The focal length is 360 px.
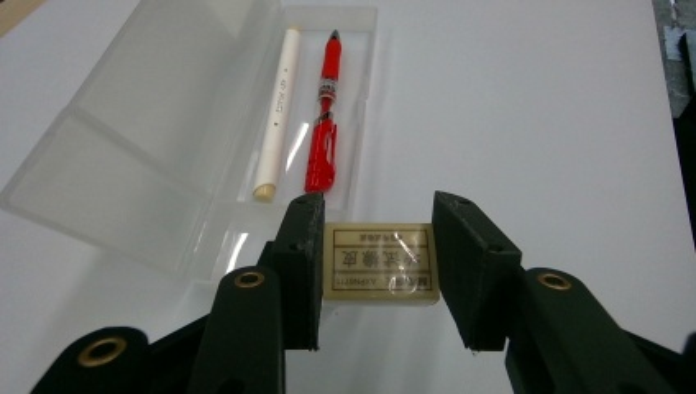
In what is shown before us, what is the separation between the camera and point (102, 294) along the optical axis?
0.183 metres

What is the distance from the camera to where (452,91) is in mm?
238

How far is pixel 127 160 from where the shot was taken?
0.151m

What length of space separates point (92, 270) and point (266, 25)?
0.638 ft

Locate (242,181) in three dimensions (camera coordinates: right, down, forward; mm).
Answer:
(-63, -9, 212)

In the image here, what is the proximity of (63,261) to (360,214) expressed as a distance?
165 millimetres

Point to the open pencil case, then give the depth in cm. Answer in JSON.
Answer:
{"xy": [197, 156], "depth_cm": 19.9}

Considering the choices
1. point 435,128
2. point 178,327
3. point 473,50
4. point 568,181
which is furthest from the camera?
point 473,50

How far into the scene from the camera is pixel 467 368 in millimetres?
155

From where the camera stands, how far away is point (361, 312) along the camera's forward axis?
6.69 inches

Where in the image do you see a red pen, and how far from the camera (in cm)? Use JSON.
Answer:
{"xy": [322, 123], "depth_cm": 21.6}

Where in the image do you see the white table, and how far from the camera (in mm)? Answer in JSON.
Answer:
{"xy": [532, 123], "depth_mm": 219}

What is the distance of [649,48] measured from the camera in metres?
0.245

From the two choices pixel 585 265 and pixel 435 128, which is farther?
pixel 435 128

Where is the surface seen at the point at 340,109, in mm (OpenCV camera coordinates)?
(-5, -58, 236)

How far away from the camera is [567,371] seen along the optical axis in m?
0.050

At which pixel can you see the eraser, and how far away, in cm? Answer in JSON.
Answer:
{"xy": [380, 265], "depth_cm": 9.8}

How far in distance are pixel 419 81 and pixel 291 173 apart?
0.110 metres

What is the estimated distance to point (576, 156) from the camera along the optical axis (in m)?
0.205

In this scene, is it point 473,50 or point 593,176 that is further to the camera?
point 473,50

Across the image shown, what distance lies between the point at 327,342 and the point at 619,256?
0.149m

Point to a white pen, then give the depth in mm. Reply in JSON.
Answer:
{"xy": [276, 105], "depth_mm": 226}
